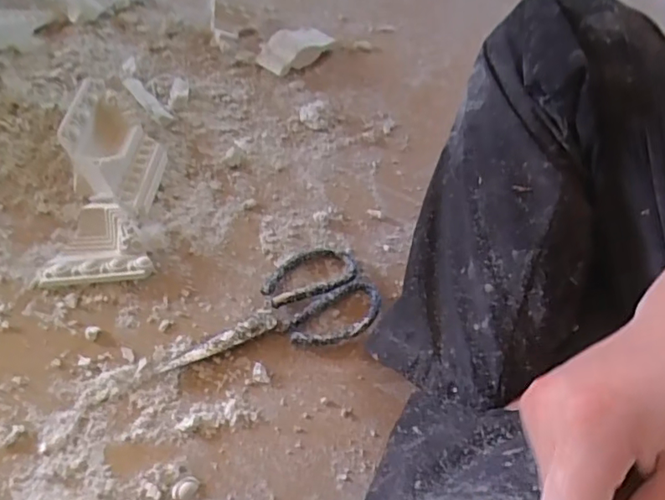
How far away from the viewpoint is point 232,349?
1.587ft

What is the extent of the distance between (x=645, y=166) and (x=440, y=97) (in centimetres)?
36.7

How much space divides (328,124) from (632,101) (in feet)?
1.085

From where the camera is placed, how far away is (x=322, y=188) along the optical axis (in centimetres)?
60.8

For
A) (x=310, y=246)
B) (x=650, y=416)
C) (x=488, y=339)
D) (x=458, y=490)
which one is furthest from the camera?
(x=310, y=246)

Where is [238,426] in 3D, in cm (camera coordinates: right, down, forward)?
(-7.8, 14.5, 45.2)

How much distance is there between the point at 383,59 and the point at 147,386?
54.0 centimetres

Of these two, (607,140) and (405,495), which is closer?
(405,495)

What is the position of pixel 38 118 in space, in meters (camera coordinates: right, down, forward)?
(-0.327, -0.146, 0.608)

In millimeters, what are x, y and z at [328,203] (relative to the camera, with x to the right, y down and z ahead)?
(-4, -50, 595)

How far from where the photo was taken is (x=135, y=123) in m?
0.595

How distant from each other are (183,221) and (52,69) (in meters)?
0.276

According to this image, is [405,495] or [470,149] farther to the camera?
[470,149]

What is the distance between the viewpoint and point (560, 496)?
20.4cm

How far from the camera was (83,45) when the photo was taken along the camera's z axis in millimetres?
678

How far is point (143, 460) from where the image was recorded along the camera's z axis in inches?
16.89

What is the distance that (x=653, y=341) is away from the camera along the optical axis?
233 mm

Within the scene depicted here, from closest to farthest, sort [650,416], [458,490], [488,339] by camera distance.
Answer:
[650,416] → [458,490] → [488,339]

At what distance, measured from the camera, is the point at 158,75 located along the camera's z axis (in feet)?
2.126

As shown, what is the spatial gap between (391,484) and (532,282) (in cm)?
18.3

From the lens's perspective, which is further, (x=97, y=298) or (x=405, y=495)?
(x=97, y=298)

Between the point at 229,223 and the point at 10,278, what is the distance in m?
0.207

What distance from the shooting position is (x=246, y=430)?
45.1cm
